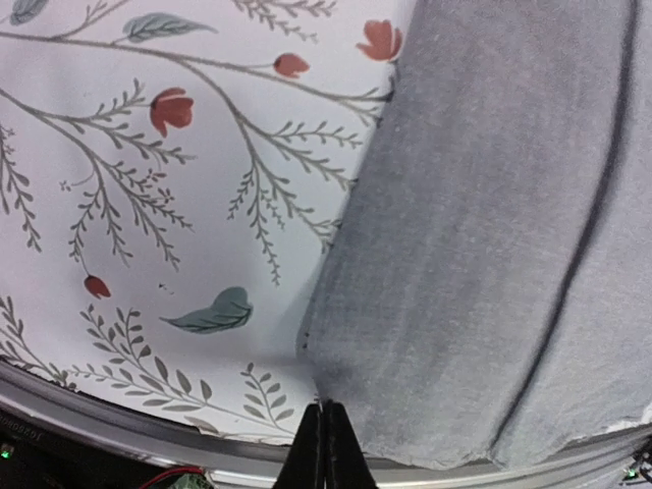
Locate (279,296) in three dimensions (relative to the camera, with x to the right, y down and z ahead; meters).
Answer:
(-0.013, 0.017, 0.100)

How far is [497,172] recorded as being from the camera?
0.322 ft

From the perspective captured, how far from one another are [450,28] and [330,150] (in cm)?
5.0

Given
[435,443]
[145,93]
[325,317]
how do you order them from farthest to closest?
[435,443] > [325,317] > [145,93]

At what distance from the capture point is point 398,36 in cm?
8.0

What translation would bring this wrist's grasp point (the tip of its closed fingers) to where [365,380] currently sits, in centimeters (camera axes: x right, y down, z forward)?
(1.5, -0.2, 2.2)

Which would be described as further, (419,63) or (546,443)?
(546,443)

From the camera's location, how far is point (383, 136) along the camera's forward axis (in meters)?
0.089

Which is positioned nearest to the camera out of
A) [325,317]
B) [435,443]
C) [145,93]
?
[145,93]

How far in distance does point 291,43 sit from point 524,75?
2.82 inches

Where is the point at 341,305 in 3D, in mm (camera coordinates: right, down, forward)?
(6, 20, 104)

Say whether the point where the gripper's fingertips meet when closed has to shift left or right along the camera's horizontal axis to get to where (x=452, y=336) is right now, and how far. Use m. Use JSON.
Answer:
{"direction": "right", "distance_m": 0.046}

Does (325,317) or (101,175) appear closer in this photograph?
(101,175)

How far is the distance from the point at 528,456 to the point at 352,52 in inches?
8.08

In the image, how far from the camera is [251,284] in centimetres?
9.7

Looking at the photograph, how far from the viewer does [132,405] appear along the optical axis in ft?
0.349

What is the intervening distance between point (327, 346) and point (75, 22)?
0.402ft

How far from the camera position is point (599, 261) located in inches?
4.62

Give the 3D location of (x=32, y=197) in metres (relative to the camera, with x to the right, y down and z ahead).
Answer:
(-0.085, -0.013, 0.076)

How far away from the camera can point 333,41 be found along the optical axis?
0.256 ft

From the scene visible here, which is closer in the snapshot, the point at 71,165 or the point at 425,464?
the point at 71,165

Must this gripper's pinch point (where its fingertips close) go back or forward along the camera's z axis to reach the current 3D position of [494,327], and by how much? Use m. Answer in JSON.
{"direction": "forward", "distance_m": 0.023}

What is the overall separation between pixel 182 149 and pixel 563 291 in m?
0.146

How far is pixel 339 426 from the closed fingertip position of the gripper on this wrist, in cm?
1.8

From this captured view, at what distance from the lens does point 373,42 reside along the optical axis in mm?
80

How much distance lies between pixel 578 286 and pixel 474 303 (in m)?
0.056

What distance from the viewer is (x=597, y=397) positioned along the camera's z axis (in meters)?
0.162
